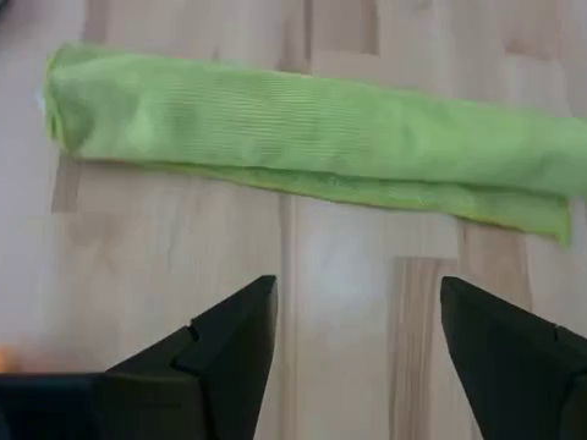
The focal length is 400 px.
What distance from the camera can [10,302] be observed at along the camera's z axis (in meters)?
0.20

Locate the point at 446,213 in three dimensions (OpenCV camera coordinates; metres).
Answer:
(0.088, -0.004, 0.221)

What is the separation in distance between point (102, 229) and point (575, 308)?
261 millimetres

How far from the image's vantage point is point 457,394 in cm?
19.8

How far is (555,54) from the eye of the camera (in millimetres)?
254

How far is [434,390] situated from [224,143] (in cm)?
16.6

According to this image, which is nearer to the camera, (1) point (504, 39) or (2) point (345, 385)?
(2) point (345, 385)

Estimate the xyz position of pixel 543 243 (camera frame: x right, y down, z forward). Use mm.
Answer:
(147, 14, 221)

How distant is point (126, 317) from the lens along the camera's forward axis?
0.20 metres

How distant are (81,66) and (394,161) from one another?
15.6cm

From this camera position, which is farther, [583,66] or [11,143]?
[583,66]

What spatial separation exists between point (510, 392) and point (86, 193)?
8.15 inches

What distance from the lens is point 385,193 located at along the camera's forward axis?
218 mm

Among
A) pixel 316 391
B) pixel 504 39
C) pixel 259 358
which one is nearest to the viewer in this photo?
pixel 259 358

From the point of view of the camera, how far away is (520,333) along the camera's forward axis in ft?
0.22

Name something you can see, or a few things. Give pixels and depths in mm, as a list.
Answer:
- lime green microfiber towel [333,135]: 201 mm
- pale wooden plank worktop [345,306]: 205 mm

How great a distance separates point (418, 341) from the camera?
0.666 ft

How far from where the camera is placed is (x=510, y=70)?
0.811ft
